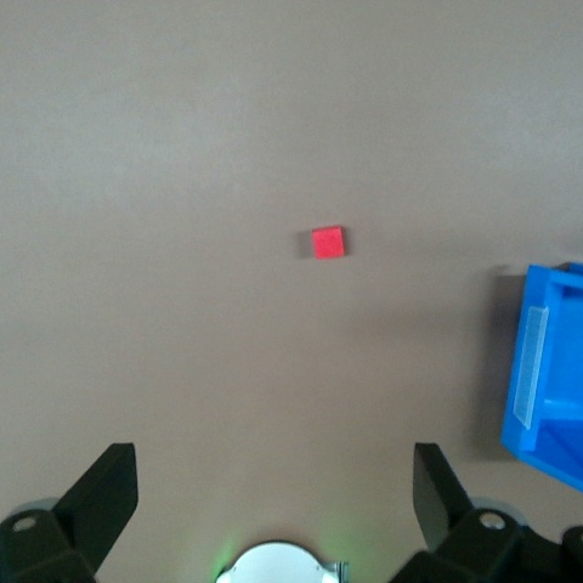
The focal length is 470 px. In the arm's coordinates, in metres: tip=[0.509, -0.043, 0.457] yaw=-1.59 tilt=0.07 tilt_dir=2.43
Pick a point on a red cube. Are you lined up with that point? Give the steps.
Red cube: at (328, 237)
Spot straight below the gripper: (314, 294)
Offset right in the image ≈ 0.019 m
Offset up in the image ≈ 0.073 m
Image right, in the arm's axes = (cos(yaw), sin(yaw)) = (cos(-1.59), sin(-1.59)) = (-0.019, -1.000)
Image up, in the arm's axes = (-sin(yaw), cos(yaw)) = (1.000, -0.019)
Move = offset right × image right + offset up × image up = 0.019 × (-0.019, -1.000) + 0.073 × (1.000, -0.019) = (0.073, -0.020) m
New position = tip + move = (0.509, -0.043) + (0.073, -0.020) = (0.582, -0.063) m
Distance to move = √(0.073² + (-0.020)²) = 0.076 m
Lined up (within 0.02 m)? 0.076 ≥ 0.02, so no
